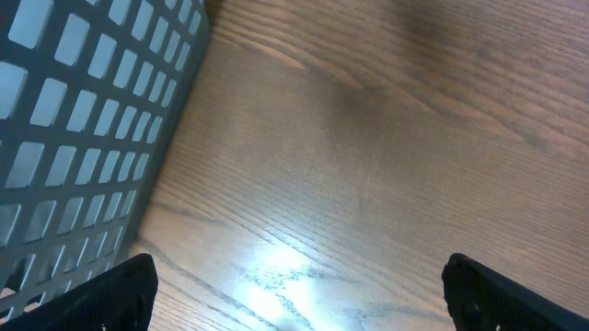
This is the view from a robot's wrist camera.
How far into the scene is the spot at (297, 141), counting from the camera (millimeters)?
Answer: 309
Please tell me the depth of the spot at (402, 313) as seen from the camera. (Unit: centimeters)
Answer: 28.7
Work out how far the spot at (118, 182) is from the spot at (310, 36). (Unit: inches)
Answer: 9.1
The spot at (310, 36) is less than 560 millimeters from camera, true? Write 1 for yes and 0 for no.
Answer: 1
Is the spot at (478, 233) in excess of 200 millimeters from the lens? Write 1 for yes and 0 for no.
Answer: 1
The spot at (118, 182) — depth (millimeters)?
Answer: 245
